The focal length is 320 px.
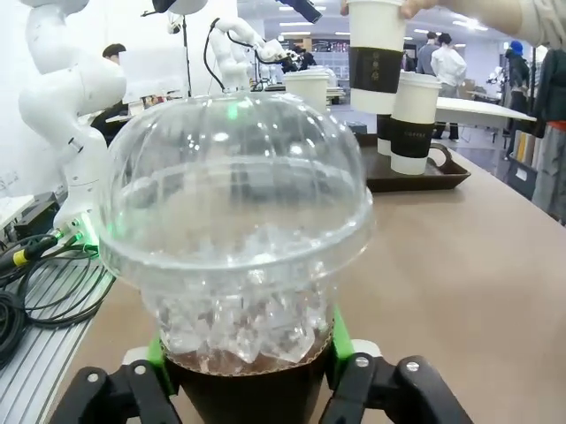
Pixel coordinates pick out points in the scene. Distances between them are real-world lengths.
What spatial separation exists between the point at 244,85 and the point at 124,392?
107.10 inches

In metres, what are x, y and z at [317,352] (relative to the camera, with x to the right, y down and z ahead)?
(0.011, 0.044, 0.101)

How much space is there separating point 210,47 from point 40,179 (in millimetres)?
1972

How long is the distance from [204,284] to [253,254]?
14 mm

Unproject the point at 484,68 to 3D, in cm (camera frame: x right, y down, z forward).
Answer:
(401.6, -305.4, 496.0)

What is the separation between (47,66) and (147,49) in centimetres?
169.9

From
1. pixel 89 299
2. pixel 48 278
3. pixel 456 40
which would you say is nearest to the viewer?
pixel 89 299

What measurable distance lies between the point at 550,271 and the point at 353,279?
23.2 centimetres

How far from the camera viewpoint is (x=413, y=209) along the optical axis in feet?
1.342

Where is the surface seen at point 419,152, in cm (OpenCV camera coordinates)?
(22.7, -11.5, 49.1)

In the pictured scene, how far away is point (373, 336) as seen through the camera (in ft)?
0.735

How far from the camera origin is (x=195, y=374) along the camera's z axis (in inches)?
3.61

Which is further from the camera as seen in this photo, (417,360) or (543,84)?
(543,84)

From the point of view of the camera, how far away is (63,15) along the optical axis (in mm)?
514

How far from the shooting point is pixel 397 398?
8.8 cm

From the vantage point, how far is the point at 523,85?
2.948 meters

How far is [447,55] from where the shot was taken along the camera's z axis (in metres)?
3.799

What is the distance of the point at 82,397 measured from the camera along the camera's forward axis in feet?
0.231

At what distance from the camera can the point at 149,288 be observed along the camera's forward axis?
0.078 metres

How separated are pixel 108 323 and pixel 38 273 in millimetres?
481

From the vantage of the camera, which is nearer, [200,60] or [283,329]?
[283,329]

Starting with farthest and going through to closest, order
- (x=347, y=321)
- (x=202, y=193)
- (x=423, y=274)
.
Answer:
(x=423, y=274) → (x=347, y=321) → (x=202, y=193)

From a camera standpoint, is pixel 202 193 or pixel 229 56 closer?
pixel 202 193
